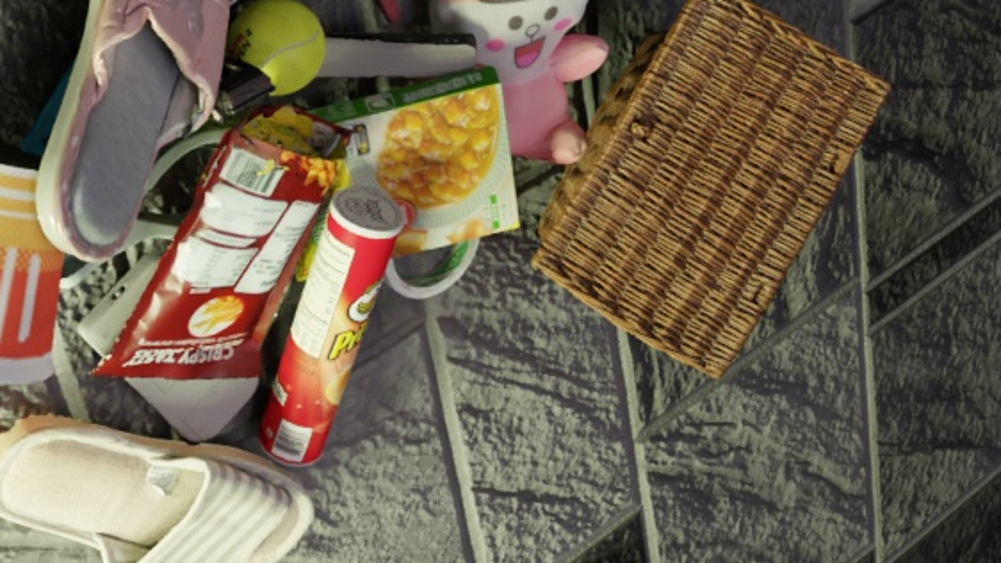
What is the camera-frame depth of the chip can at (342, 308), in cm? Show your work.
Edges: (376, 186), (275, 461)
True size across the line of sight: about 20.7 cm
Apparent size = sqrt((376 - 275)^2 + (461 - 186)^2) = 293 px
Focal length: about 1630 px
Distance = focal length * true size / apparent size = 1630 * 20.7 / 293 = 115.2 cm
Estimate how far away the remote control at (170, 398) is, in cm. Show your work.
Edges: (109, 291), (236, 418)
True size across the line of sight: about 12.5 cm
Apparent size = sqrt((236 - 109)^2 + (418 - 291)^2) = 180 px
Distance = focal length * true size / apparent size = 1630 * 12.5 / 180 = 113.2 cm
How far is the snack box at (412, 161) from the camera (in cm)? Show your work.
Edges: (402, 86), (450, 271)
True size across the line of sight: about 13.4 cm
Apparent size = sqrt((450 - 402)^2 + (271 - 86)^2) = 191 px
Distance = focal length * true size / apparent size = 1630 * 13.4 / 191 = 114.4 cm
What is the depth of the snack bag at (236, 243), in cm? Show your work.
Edges: (312, 118), (173, 380)
True size across the line of sight: about 19.7 cm
Apparent size = sqrt((312 - 173)^2 + (380 - 118)^2) = 297 px
Distance = focal length * true size / apparent size = 1630 * 19.7 / 297 = 108.1 cm
